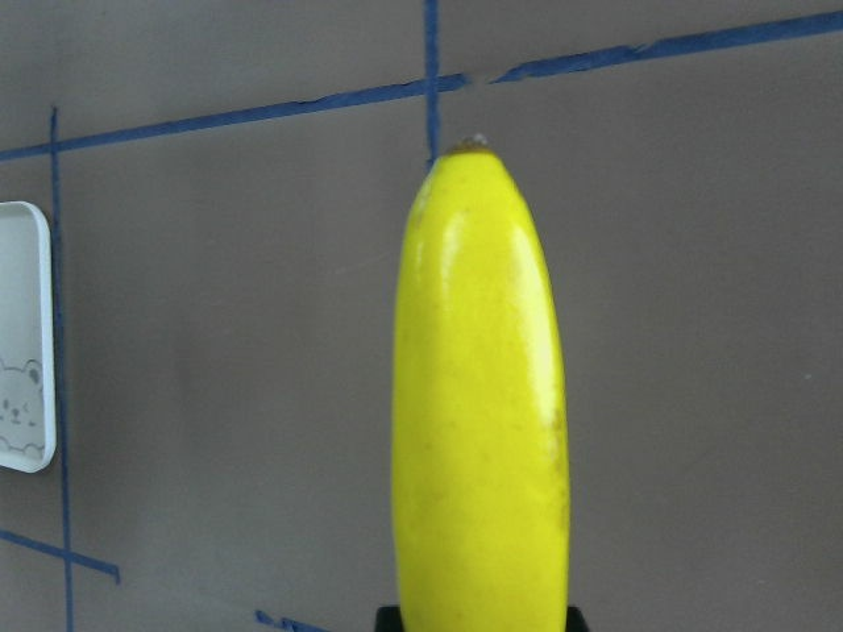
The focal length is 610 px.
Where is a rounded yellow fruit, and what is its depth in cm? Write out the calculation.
Location: (481, 497)
Endpoints: (394, 387), (563, 387)
Size in the image = 563 - 394 = 169 px
Actual size: about 3.4 cm
Distance = focal length * actual size / size in the image = 610 * 3.4 / 169 = 12.3 cm
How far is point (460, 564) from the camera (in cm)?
11.3
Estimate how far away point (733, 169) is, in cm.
32.7
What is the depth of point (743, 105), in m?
0.32
